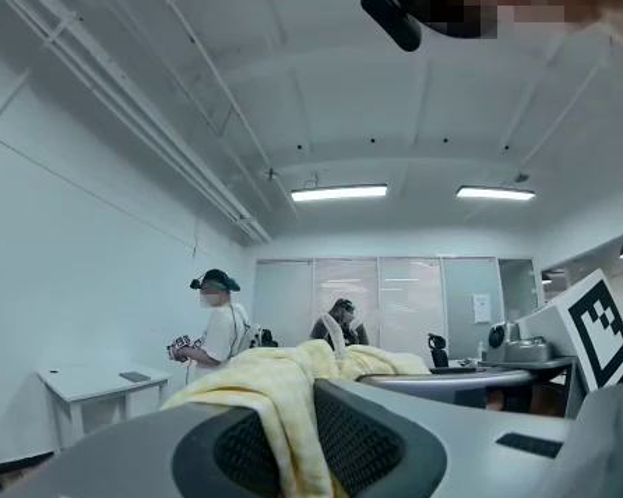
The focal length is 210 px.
Is pixel column 134, row 361 farther from the camera than pixel column 274, row 243, or is it the other way around? Answer in JSON.
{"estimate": "pixel column 274, row 243"}

camera to pixel column 294, row 229 distance pls
Measure in centimeters. Answer in JSON.
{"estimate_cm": 374}

Please determine whether pixel column 446, row 163 is closer to the camera than pixel column 204, row 103. Answer in JSON.
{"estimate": false}

How much distance separates the camera from pixel column 263, row 283 (centimeters)? Answer in JSON.
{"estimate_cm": 349}

Estimate depth: pixel column 461, row 329. Measure in centimeters. Answer in JSON.
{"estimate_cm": 271}

what is distance between pixel column 446, row 163 and pixel column 461, row 329
Measure in centimeters. Answer in JSON.
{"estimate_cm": 242}

